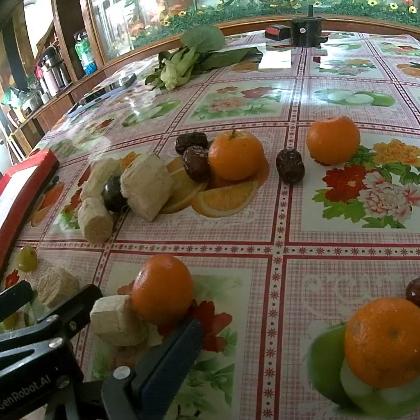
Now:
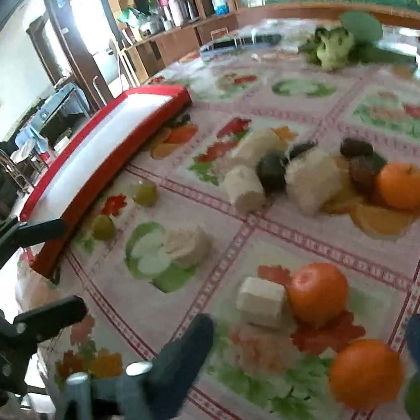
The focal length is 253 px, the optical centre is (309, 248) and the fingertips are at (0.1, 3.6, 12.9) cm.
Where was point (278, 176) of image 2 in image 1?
[119, 195]
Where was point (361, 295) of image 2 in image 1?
[215, 279]
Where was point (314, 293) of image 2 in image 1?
[145, 288]
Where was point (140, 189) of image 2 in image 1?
[21, 256]
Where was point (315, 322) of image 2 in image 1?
[173, 324]
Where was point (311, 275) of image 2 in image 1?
[144, 271]
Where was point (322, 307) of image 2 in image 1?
[163, 301]
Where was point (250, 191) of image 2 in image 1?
[93, 218]
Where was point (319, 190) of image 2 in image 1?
[149, 191]
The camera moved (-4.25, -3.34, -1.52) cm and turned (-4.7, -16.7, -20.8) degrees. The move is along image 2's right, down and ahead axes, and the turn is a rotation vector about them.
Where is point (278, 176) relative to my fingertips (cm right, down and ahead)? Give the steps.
Match in image 1: (119, 195)
Lens distortion: too large to triangulate
Estimated depth: about 17.1 cm
Right of the camera: about -2.1 cm
Down from the camera: about -5.1 cm
From the fingertips = (right, down, depth) - fingertips = (-2.1, -5.1, 17.1) - (0.1, 3.6, 12.9) = (-2.2, -8.7, 4.2) cm
Between the fingers? no
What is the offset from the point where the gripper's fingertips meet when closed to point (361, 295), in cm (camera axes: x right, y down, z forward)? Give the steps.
Match in image 1: (215, 279)
Lens distortion: too large to triangulate
Estimated depth: about 14.7 cm
Right of the camera = (x - centre x) * depth / focal length = (361 - 309) * 14.7 / 253 = 3.0 cm
Down from the camera = (y - centre y) * depth / focal length = (295 - 248) * 14.7 / 253 = 2.7 cm
From the fingertips = (right, down, depth) - fingertips = (3.0, 2.7, 14.7) - (0.1, 3.6, 12.9) = (2.9, -0.9, 1.8) cm
Between the fingers? no
